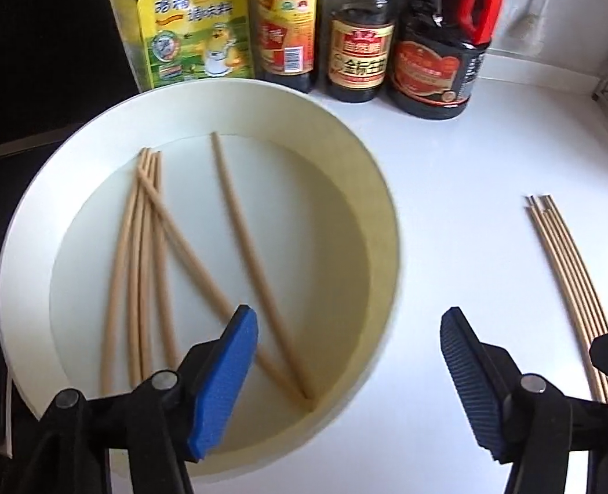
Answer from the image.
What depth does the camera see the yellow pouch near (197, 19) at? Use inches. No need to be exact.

It's 12 inches away.

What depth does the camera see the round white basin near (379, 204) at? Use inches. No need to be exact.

It's 9 inches away.

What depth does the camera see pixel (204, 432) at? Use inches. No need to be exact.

It's 3 inches away.

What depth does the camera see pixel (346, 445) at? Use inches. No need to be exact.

It's 8 inches away.

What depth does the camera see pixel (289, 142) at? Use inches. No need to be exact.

It's 12 inches away.

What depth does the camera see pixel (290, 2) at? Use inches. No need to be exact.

It's 10 inches away.

